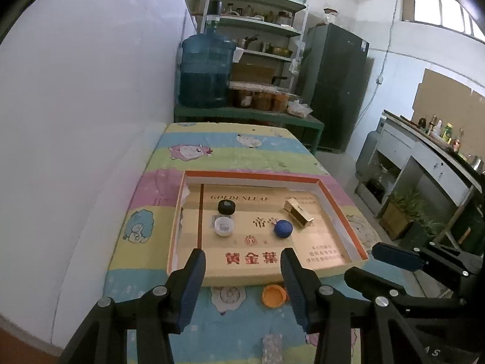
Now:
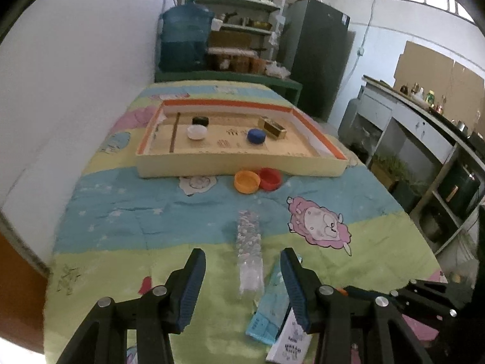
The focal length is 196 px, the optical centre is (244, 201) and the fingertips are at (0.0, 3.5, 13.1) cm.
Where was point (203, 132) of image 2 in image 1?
[230, 226]
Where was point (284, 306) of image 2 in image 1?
out of view
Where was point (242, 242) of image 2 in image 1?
out of view
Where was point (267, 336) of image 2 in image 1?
out of view
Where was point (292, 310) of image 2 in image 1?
out of view
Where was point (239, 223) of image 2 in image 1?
[266, 348]
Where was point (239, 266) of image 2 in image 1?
out of view
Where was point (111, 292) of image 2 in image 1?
out of view
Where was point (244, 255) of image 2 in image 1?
out of view
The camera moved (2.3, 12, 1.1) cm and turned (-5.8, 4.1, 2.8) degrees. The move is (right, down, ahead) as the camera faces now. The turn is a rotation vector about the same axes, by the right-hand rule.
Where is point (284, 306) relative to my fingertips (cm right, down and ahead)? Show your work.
In image 1: out of view, so can't triangulate
Depth by eye ≈ 13.0 cm
Right of the camera ≈ 3.0 cm
Down from the camera ≈ 7.9 cm
From the fingertips = (right, down, depth) - fingertips = (3.0, 7.9, 13.0) - (0.0, 3.5, 13.1) = (3.0, 4.4, -0.1) cm
Would closing now pinch that exact spot? no
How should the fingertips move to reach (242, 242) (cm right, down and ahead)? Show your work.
In image 1: out of view, so can't triangulate
Depth by eye ≈ 15.8 cm
Right of the camera = (x - centre x) * depth / focal length = (242 - 244) * 15.8 / 196 = -0.2 cm
Down from the camera = (y - centre y) * depth / focal length = (242 - 201) * 15.8 / 196 = 3.3 cm
From the fingertips = (right, down, depth) - fingertips = (-0.2, 3.3, 15.8) - (0.0, 3.5, 13.1) = (-0.2, -0.2, 2.7) cm
Would closing now pinch that exact spot? no
